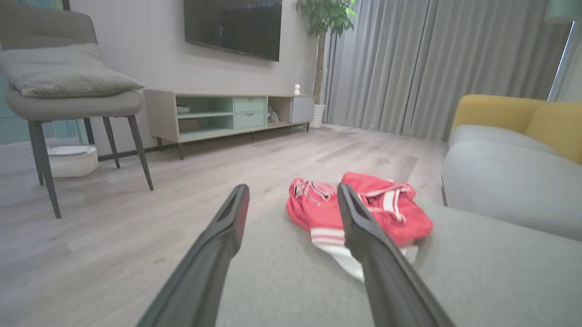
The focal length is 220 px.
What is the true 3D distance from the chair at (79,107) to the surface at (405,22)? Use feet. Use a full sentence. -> distance from the chair at (79,107) to the surface at (405,22) is roughly 12.6 ft
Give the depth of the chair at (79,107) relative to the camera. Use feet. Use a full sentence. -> The camera depth at the chair at (79,107) is 3.0 ft.
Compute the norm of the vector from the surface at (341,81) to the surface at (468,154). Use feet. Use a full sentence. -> The estimated distance from the surface at (468,154) to the surface at (341,81) is 10.0 ft.
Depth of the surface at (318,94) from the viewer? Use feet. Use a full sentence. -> In camera coordinates, the surface at (318,94) has a depth of 11.1 ft.
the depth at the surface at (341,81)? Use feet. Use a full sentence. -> The surface at (341,81) has a depth from the camera of 12.4 ft.
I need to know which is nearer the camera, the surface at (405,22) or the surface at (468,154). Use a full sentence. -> Between the surface at (405,22) and the surface at (468,154), the one closer to the camera is the surface at (468,154).
